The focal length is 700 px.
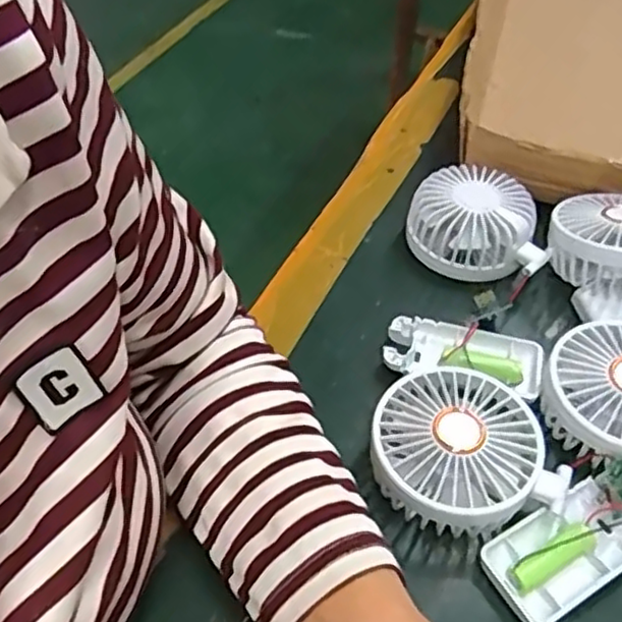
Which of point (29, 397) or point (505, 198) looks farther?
point (505, 198)

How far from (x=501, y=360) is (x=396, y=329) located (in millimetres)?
68

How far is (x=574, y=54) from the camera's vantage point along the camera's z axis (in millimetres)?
897

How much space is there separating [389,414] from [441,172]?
0.210 metres

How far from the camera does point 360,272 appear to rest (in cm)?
51.9

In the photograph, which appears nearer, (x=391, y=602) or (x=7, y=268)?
(x=7, y=268)

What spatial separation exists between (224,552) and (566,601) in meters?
0.168

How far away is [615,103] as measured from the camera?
2.773ft

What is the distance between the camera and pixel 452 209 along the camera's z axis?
0.486 meters

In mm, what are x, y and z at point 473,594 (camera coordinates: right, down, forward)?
(83, 144, 360)

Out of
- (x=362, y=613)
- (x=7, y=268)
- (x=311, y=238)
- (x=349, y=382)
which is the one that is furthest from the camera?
(x=311, y=238)

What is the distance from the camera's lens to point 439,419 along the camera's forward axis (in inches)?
14.50

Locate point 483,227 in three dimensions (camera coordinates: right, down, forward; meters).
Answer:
(0.119, -0.058, 0.483)

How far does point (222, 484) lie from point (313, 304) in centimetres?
19.1

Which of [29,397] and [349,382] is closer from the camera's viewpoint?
[29,397]

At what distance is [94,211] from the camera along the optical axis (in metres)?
0.226

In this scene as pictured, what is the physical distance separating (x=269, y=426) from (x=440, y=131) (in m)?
0.366

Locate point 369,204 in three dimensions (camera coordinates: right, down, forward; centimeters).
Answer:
(4.6, -8.5, 55.3)

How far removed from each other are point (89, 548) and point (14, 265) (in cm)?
10.2

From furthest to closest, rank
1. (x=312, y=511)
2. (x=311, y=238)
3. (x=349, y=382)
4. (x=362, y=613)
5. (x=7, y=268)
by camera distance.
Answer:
1. (x=311, y=238)
2. (x=349, y=382)
3. (x=312, y=511)
4. (x=362, y=613)
5. (x=7, y=268)

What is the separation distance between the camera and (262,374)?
35.0cm

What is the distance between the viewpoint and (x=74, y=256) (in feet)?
0.739

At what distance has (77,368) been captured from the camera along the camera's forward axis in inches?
9.13
